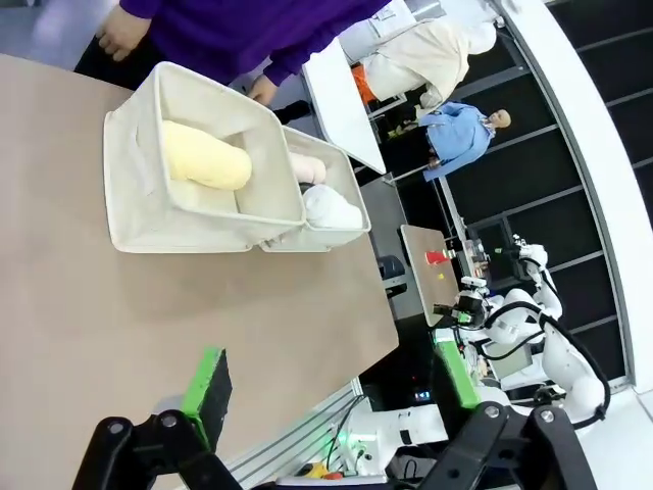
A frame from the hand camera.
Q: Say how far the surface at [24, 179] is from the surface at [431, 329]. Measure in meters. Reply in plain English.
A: The direct distance between the surface at [24, 179] and the surface at [431, 329] works out to 1.98 metres.
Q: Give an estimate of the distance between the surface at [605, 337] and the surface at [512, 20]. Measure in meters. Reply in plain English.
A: The estimated distance from the surface at [512, 20] to the surface at [605, 337] is 4.09 metres.
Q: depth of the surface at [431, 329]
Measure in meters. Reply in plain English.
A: The surface at [431, 329] sits 1.98 metres from the camera.
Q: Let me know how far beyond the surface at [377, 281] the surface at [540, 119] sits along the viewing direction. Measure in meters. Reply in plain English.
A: Along the optical axis, the surface at [540, 119] is offset behind the surface at [377, 281] by 2.64 metres.
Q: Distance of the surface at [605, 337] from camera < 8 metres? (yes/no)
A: Yes.
